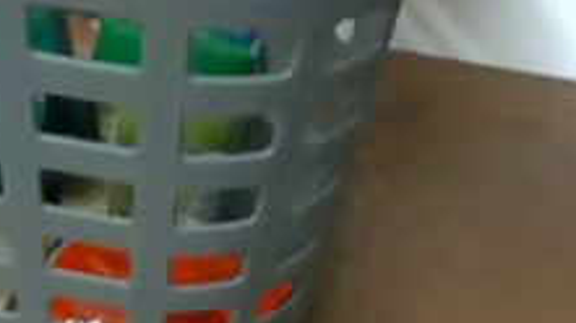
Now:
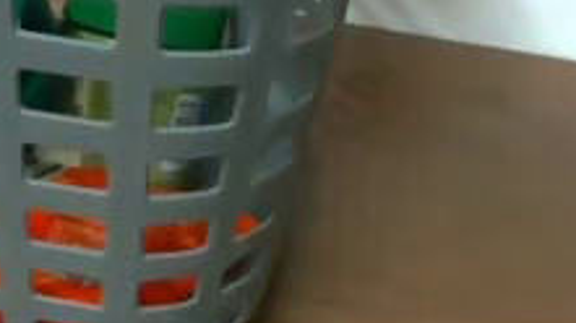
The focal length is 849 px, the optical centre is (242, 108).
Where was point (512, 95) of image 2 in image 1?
[544, 125]
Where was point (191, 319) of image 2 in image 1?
out of view
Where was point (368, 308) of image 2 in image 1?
out of view
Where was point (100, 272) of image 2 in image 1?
out of view
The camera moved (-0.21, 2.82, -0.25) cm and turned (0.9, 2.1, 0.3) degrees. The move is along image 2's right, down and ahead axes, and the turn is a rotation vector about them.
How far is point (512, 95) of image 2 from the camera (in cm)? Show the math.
In image 1: (544, 125)
Lens distortion: small
Corrected for the turn = (544, 125) rotated by (-0.9, -2.1, -0.3) degrees = (510, 137)
Parallax in y = 137 - 95 = 42 px
Pixels from centre = 137 - 108 = 29 px
Depth = (focal length * move down - pixels from centre * move ahead) / parallax = (849 * 2.82 - 29 * (-0.25)) / 42 = (2394.18 - (-7.25)) / 42 = 2401.43 / 42 = 57.2 cm
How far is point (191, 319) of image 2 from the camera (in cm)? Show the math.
In image 1: out of view, so can't triangulate
Depth by eye ≈ 26.9 cm
